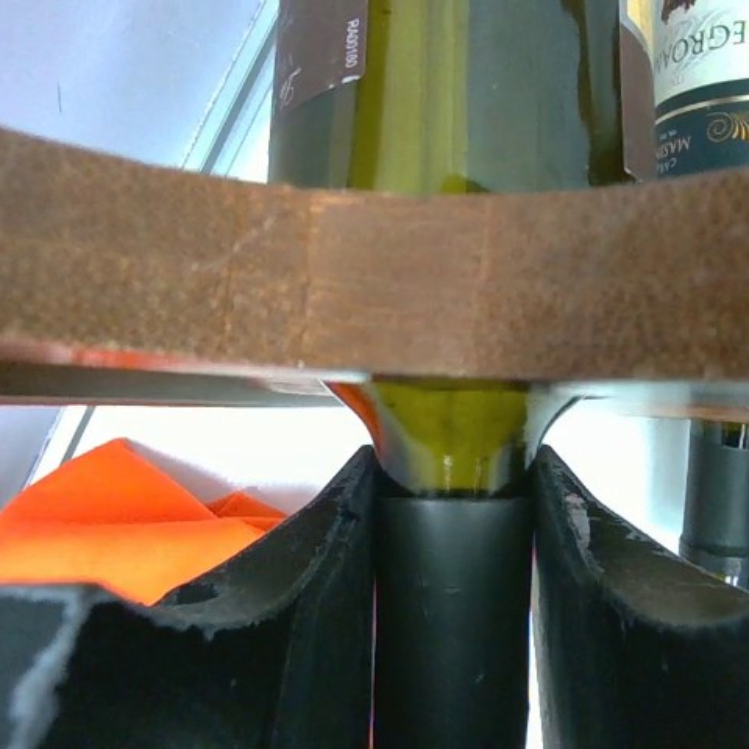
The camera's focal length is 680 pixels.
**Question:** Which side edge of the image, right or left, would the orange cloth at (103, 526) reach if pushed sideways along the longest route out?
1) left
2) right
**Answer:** 2

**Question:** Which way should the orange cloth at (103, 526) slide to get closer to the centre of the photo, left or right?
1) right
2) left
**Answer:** 1

